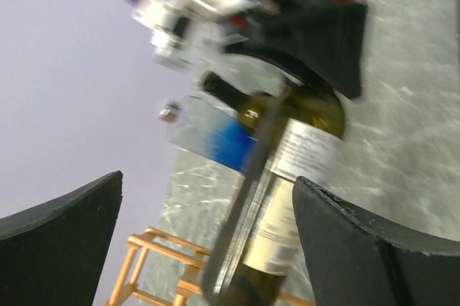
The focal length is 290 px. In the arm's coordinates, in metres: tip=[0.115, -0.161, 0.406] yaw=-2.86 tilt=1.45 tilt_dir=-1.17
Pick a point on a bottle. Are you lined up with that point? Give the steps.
Bottle: at (284, 205)
Where the gripper would land if lowered vertically: (411, 262)
Error right in the image: about -0.015 m
Error up in the image: about 0.015 m
Image right, in the arm's axes = (cos(yaw), sin(yaw)) = (cos(-2.86), sin(-2.86)) = (-0.961, -0.278)
Image up, in the arm's axes = (-sin(yaw), cos(yaw)) = (0.278, -0.961)
Move = error right * image right + error up * image up = -0.015 * (-0.961, -0.278) + 0.015 * (0.278, -0.961) = (0.019, -0.010) m
New position = tip + move = (0.115, -0.161) + (0.019, -0.010) = (0.134, -0.171) m
Distance to move = sqrt(0.019^2 + (-0.010)^2) = 0.021 m
Lined up (within 0.02 m)? 0.021 >= 0.02, so no
